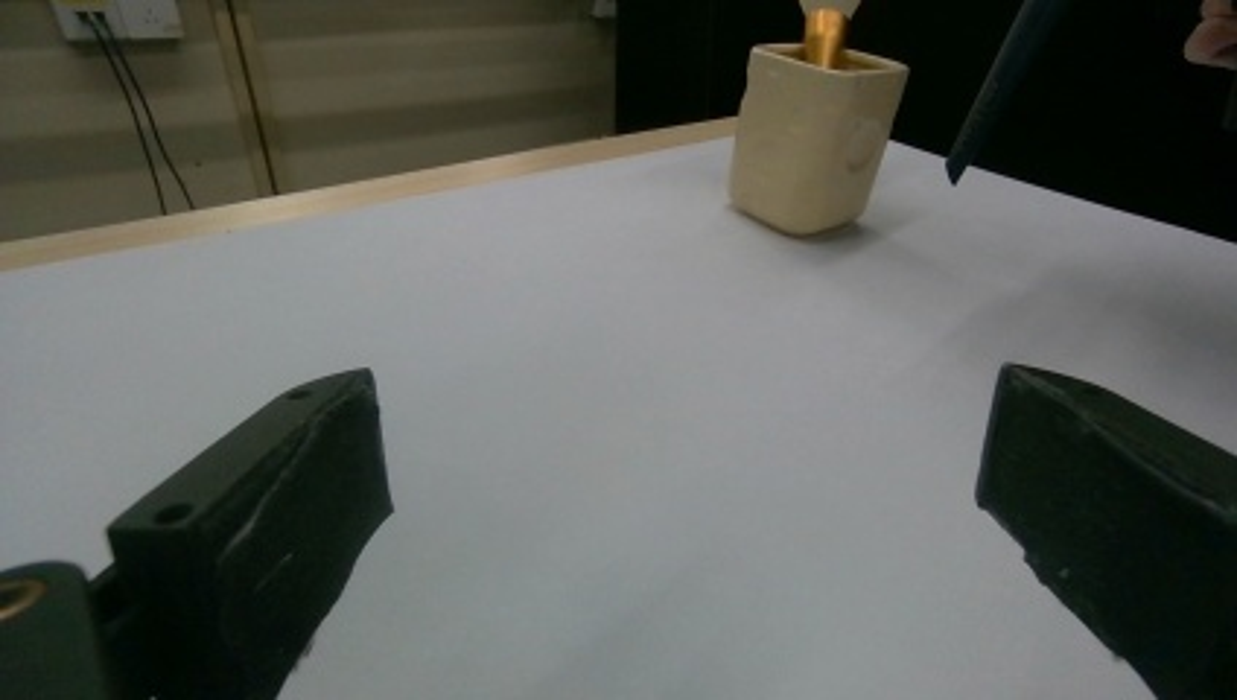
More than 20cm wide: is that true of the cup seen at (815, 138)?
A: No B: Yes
A

